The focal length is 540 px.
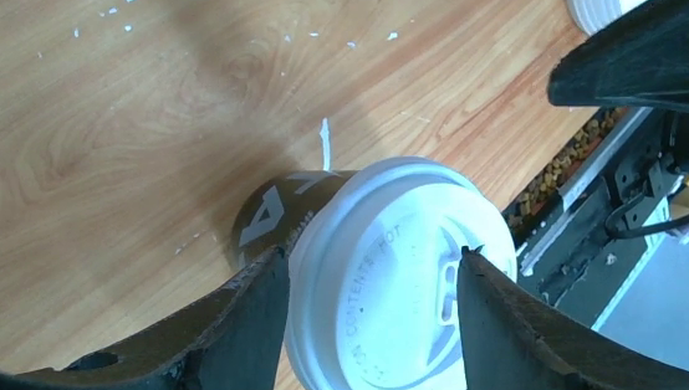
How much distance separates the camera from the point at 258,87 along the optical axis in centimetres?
24.3

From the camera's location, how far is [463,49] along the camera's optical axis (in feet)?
1.006

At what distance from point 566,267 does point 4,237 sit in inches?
13.80

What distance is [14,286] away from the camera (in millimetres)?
204

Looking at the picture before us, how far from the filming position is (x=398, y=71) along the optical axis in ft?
0.930

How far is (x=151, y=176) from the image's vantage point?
22.4 cm

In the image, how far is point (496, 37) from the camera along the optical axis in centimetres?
32.0

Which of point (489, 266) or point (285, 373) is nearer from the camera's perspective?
point (489, 266)

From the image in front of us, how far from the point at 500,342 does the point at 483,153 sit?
244 millimetres

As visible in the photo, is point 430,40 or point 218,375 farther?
point 430,40

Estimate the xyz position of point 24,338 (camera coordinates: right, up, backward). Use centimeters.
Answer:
(-12.0, -5.4, -20.8)

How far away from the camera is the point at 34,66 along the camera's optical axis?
0.197 meters

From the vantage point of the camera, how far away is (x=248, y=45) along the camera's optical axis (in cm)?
23.8

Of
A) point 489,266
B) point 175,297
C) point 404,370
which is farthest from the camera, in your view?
point 175,297

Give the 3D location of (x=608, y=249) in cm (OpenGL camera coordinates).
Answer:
(20.9, -4.3, -41.1)

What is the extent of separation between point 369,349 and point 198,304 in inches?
2.93

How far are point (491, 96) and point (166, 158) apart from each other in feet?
0.643

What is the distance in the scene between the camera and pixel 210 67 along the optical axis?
0.755 ft

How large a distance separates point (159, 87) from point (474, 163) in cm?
18.7

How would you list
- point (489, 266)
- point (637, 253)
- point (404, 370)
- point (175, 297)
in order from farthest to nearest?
point (637, 253), point (175, 297), point (404, 370), point (489, 266)

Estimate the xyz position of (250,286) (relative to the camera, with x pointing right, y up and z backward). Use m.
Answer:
(-0.019, -0.019, -0.111)

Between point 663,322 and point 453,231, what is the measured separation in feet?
1.409

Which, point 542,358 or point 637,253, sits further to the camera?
point 637,253
